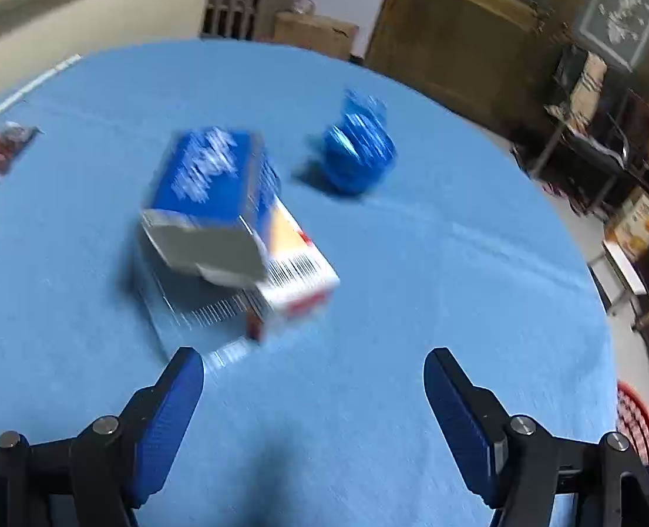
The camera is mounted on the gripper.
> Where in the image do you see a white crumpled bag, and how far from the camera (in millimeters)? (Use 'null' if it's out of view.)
null
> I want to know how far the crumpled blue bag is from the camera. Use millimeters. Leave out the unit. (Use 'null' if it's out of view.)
294
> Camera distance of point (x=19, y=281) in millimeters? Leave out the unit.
184
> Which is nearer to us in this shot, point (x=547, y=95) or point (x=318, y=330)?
point (x=318, y=330)
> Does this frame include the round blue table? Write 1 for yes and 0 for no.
1
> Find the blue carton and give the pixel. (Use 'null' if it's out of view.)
(x=218, y=203)
